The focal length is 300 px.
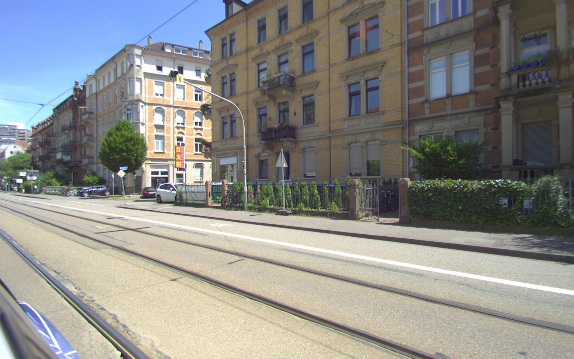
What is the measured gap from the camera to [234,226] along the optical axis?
1257 cm

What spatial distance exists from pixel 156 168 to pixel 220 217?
30.6m

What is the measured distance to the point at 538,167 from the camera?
12.7m

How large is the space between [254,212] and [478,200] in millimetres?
9848

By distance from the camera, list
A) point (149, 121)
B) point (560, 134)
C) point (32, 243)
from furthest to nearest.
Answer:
point (149, 121)
point (560, 134)
point (32, 243)

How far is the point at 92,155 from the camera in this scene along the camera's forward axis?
52.3 m

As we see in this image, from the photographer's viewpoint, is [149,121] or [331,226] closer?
[331,226]

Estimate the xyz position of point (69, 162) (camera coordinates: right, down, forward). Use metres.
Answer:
(-42.69, -3.05, 59.73)

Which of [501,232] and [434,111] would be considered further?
[434,111]

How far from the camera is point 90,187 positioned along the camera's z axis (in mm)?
41149

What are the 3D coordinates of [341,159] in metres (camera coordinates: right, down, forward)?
(3.74, -1.15, 18.82)

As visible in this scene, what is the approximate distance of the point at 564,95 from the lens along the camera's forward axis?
34.8ft

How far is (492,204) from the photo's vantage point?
870 cm

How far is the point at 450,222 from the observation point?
30.9 feet

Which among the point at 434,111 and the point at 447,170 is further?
the point at 434,111

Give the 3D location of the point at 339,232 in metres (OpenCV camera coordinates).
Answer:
(1.88, 1.73, 9.84)

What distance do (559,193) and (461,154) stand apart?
12.0ft

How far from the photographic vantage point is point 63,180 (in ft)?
181

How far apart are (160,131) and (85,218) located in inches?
1130

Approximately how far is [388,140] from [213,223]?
10493 millimetres

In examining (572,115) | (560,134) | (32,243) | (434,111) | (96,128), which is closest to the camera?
(32,243)

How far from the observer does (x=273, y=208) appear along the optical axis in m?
15.5

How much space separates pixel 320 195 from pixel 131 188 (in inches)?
1393
